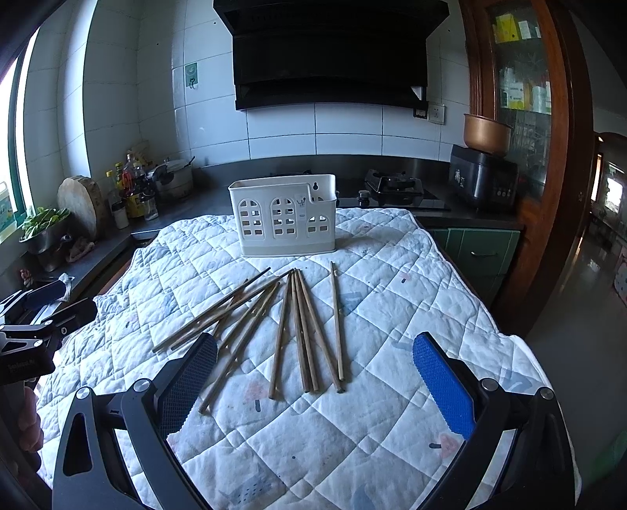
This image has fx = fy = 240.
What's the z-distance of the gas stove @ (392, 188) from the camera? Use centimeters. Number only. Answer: 88.2
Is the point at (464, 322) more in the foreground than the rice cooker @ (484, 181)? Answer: Yes
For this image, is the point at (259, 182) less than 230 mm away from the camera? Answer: No
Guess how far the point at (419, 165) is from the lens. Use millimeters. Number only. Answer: 1077
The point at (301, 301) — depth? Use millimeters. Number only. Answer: 351
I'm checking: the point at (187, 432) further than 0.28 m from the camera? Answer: No
